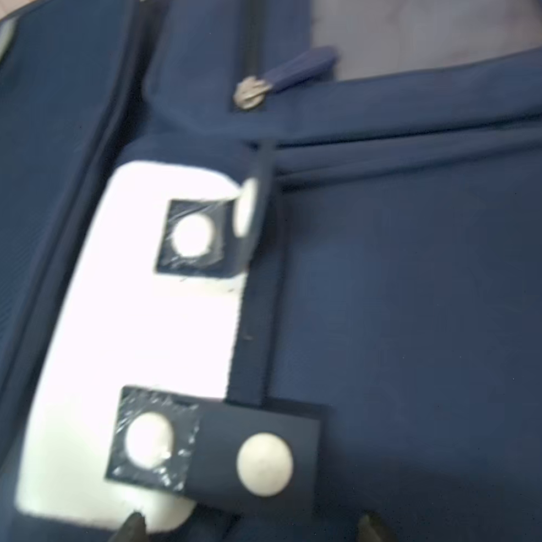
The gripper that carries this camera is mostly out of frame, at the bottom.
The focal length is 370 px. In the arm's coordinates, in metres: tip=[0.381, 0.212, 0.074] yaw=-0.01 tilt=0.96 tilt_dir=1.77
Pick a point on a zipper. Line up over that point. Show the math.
Zipper: pixel (317, 60)
Going straight down, the gripper lands at: (260, 529)
Offset right in the picture ≈ 0.033 m
Offset up in the picture ≈ 0.146 m
Picture right, in the arm's axes = (cos(yaw), sin(yaw)) = (cos(-0.01), sin(-0.01)) = (1.000, -0.010)
Picture up, in the arm's axes = (-sin(yaw), cos(yaw)) = (0.010, 1.000)
Move = offset right · picture right + offset up · picture up = 0.033 · (1.000, -0.010) + 0.146 · (0.010, 1.000) = (0.034, 0.146) m
New position = tip + move = (0.381, 0.212) + (0.034, 0.146) = (0.415, 0.358) m
Distance to move = √(0.034² + 0.146²) = 0.150 m
Lined up already (within 0.02 m)? 0.150 ≥ 0.02, so no
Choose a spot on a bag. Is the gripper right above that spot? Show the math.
Bag: pixel (427, 294)
Going straight down, the gripper lands at: (260, 529)
Offset right in the picture ≈ 0.055 m
Offset up in the picture ≈ 0.059 m
Picture right, in the arm's axes = (cos(yaw), sin(yaw)) = (cos(-0.01), sin(-0.01)) = (1.000, -0.010)
Picture up, in the arm's axes = (-sin(yaw), cos(yaw)) = (0.010, 1.000)
Move = offset right · picture right + offset up · picture up = 0.055 · (1.000, -0.010) + 0.059 · (0.010, 1.000) = (0.056, 0.058) m
New position = tip + move = (0.381, 0.212) + (0.056, 0.058) = (0.437, 0.270) m
Distance to move = √(0.056² + 0.058²) = 0.081 m
Lined up (within 0.02 m)? 0.081 ≥ 0.02, so no
